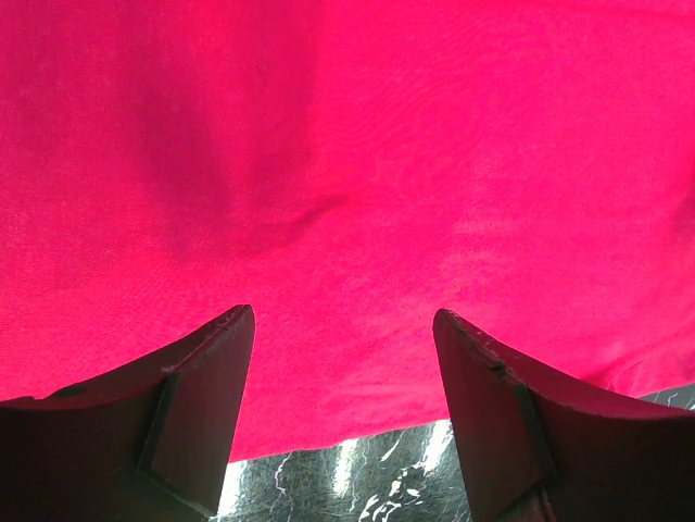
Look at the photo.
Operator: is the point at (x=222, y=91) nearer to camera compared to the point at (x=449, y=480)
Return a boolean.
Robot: True
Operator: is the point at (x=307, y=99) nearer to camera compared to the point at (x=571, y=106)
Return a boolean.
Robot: True
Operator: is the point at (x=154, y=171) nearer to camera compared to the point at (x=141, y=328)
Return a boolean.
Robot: True
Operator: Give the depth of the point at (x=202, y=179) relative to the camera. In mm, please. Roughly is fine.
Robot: 156 mm.
